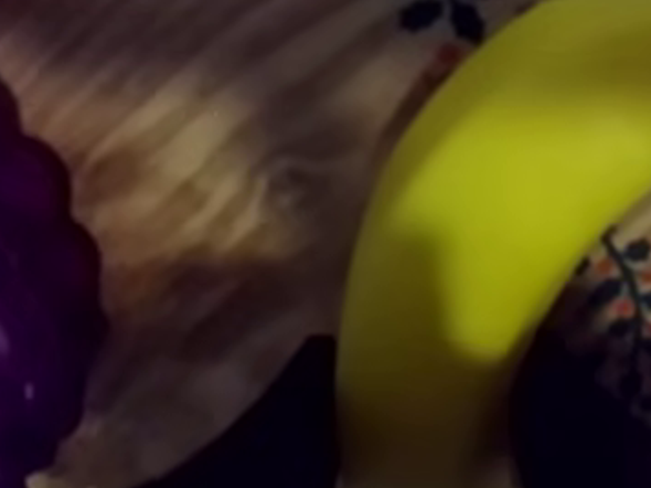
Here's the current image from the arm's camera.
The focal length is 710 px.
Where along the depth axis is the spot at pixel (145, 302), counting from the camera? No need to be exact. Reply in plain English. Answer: The camera is separated from the spot at pixel (145, 302) by 16 cm.
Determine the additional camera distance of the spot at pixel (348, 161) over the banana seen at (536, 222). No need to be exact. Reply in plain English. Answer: From the camera, the spot at pixel (348, 161) is more distant than the banana seen at (536, 222) by 5 cm.
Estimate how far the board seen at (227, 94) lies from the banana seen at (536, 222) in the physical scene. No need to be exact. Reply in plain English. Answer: The distance separating the banana seen at (536, 222) and the board seen at (227, 94) is roughly 7 cm.
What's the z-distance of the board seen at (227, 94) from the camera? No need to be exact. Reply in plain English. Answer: The camera sees the board seen at (227, 94) at a depth of 14 cm.
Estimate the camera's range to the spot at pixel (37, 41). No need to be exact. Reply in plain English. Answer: The distance between the lens and the spot at pixel (37, 41) is 14 cm.
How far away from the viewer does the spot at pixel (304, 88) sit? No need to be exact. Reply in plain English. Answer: The camera sees the spot at pixel (304, 88) at a depth of 13 cm.
